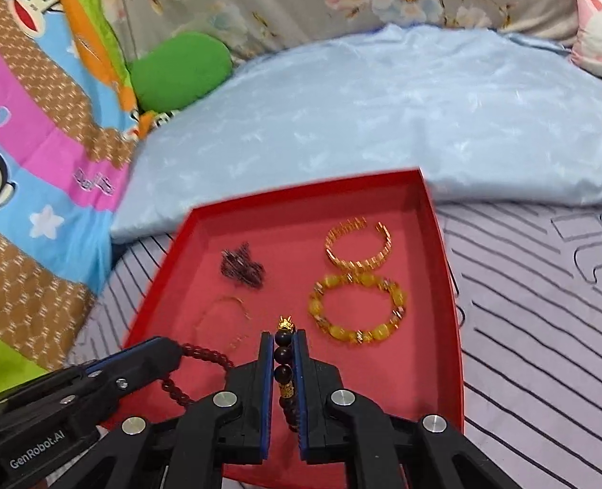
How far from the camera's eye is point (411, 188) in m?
0.253

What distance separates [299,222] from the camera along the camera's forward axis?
0.301 meters

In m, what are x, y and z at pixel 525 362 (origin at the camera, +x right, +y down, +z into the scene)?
(0.153, 0.074, 0.144)

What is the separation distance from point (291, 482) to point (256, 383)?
119 millimetres

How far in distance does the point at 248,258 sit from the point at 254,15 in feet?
2.933

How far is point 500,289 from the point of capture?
18.7 cm

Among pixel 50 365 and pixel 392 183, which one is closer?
pixel 392 183

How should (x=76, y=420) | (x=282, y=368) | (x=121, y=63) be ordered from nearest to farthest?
(x=76, y=420), (x=282, y=368), (x=121, y=63)

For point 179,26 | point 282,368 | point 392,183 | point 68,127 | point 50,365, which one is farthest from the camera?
point 179,26

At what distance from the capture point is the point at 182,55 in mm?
746

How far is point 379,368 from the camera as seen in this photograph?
0.180 meters

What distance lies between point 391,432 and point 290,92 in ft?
1.951

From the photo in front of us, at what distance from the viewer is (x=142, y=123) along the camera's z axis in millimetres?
685

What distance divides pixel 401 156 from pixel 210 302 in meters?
0.241

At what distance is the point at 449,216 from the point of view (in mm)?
252

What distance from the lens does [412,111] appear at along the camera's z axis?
0.347 metres

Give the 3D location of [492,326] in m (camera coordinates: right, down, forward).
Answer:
(0.136, 0.054, 0.171)

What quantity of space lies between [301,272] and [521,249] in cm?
20.0

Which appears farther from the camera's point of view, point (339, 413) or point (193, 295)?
point (193, 295)

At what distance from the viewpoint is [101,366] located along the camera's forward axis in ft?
0.342

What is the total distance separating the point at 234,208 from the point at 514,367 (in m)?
0.288

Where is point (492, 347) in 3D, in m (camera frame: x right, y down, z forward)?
(0.132, 0.066, 0.161)

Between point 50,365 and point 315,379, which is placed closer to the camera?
point 315,379
